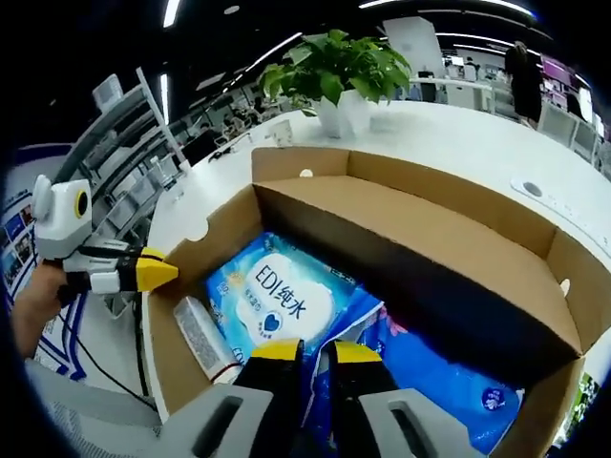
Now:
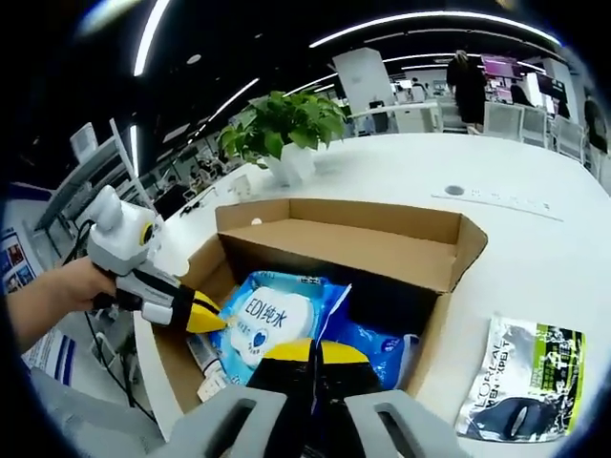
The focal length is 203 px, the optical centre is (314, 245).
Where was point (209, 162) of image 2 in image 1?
[244, 111]
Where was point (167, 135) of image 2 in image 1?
[201, 83]
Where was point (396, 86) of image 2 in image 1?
[447, 61]
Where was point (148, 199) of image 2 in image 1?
[176, 146]
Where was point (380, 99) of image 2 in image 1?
[430, 70]
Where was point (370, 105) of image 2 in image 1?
[419, 74]
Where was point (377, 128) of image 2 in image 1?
[424, 98]
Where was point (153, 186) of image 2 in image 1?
[183, 133]
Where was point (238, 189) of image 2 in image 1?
[278, 135]
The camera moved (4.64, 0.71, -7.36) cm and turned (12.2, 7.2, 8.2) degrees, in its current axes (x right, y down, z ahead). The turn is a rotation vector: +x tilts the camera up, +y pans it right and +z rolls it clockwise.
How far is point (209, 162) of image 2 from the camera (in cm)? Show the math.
In image 1: (244, 111)
Lens distortion: too large to triangulate
Depth by eye ≈ 478.8 cm
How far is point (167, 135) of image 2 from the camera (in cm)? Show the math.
In image 1: (201, 83)
Lens distortion: too large to triangulate
Depth by eye ≈ 396.5 cm
